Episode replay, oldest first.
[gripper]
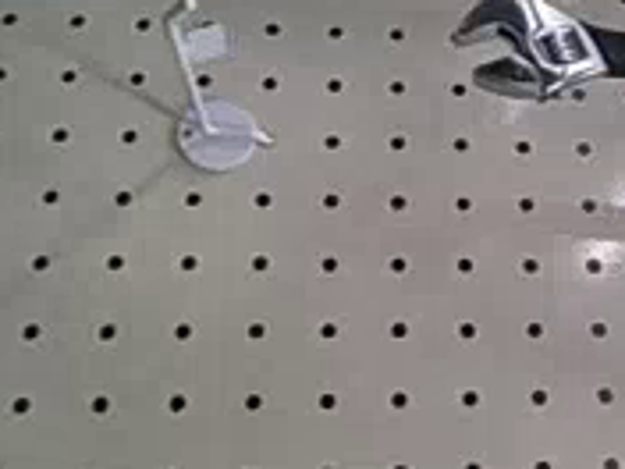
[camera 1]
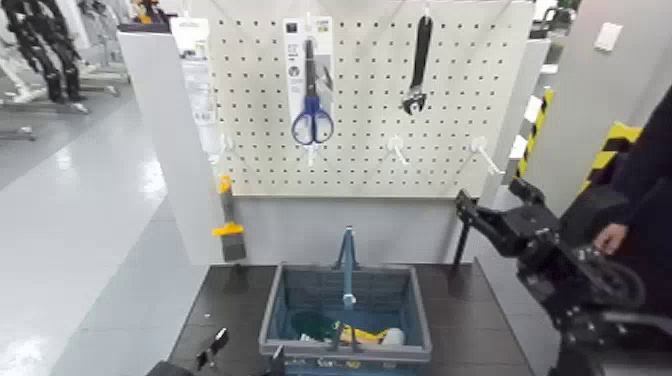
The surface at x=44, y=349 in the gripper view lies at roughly 326mm from the camera.
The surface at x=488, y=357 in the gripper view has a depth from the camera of 313mm.
